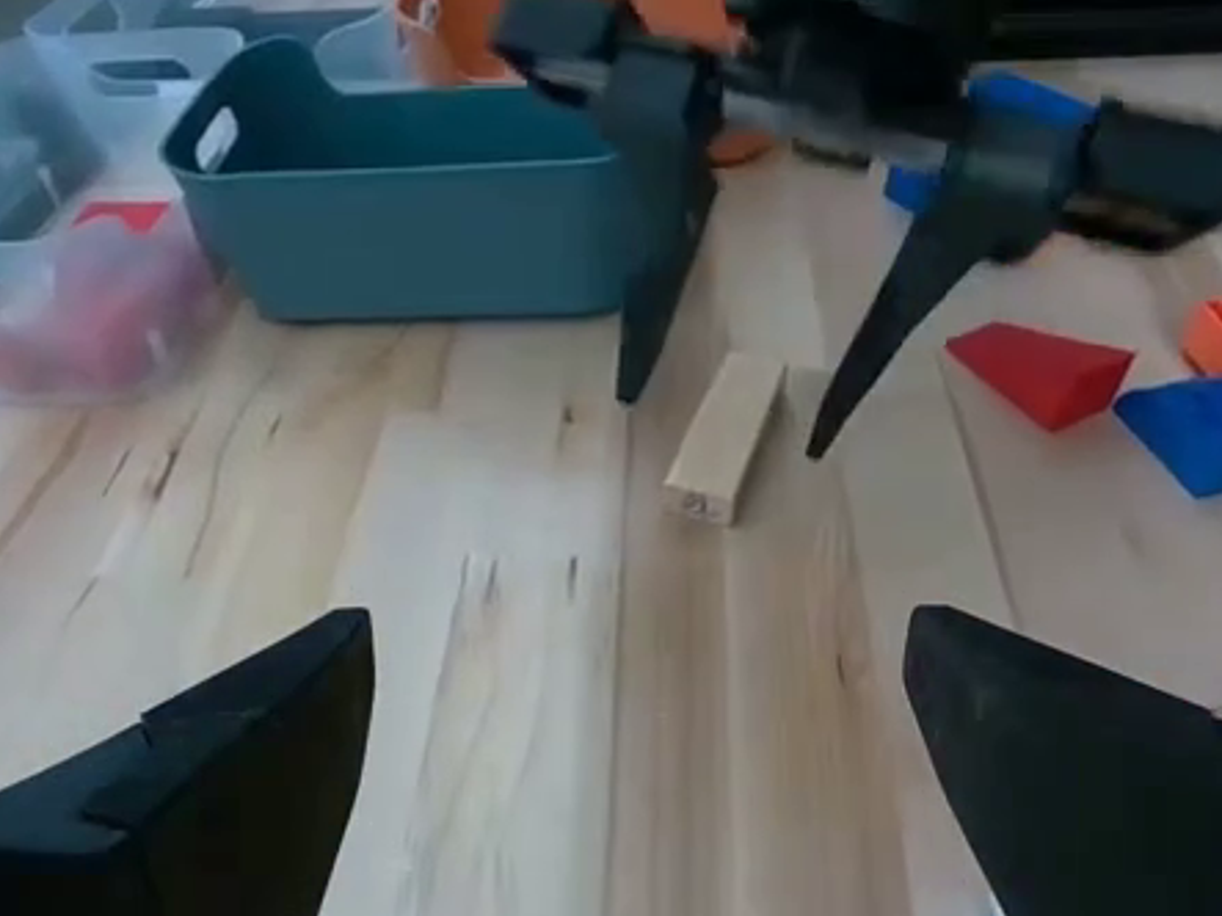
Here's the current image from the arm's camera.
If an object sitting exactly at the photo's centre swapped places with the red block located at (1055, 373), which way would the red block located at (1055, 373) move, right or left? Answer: left
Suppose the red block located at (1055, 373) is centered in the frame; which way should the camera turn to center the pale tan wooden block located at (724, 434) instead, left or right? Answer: left
